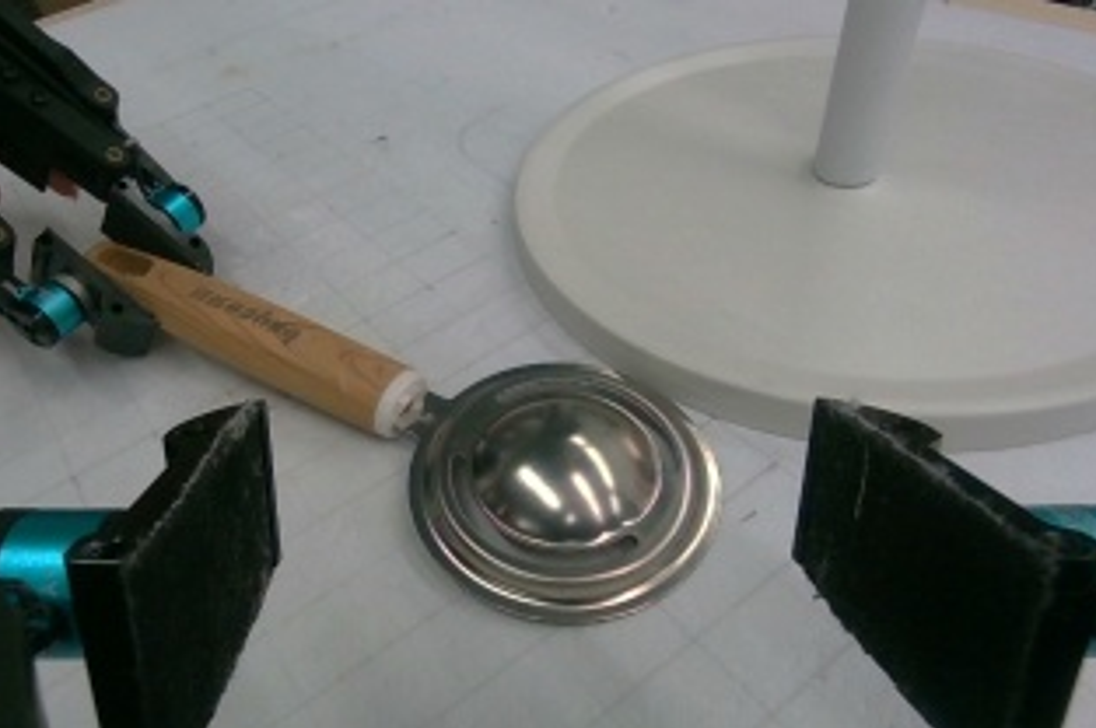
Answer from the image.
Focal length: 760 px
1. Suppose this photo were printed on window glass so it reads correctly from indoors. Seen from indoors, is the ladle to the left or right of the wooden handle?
Right.
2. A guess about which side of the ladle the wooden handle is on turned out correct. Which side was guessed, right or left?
Left.
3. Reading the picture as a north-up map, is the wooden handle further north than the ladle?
Yes.
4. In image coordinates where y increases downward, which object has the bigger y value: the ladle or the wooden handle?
The ladle.
